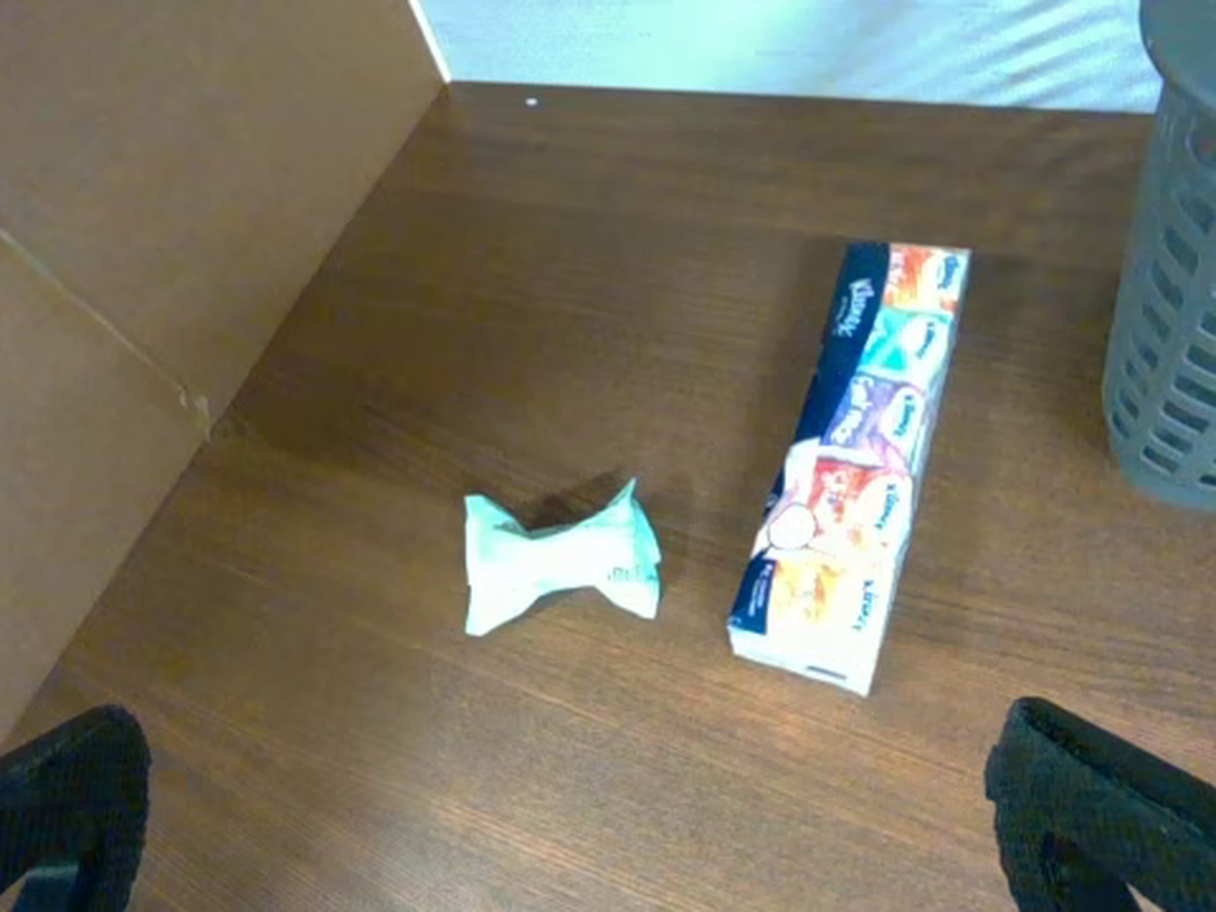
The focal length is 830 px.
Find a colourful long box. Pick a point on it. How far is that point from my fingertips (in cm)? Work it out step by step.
Where the fingertips would meet: at (586, 750), depth ≈ 9.5 cm
Colourful long box: at (837, 520), depth ≈ 42.4 cm
Ahead = object depth - fingertip depth = 42.4 - 9.5 = 32.9 cm
Right of the fingertips ≈ 12.6 cm
Down from the fingertips ≈ -0.2 cm
Straight-line distance = √(ahead² + right² + down²) = √(32.9² + 12.6² + (-0.2)²) = 35.2 cm
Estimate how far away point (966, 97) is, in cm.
62.0
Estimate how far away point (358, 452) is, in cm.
60.7
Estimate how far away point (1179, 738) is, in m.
0.39
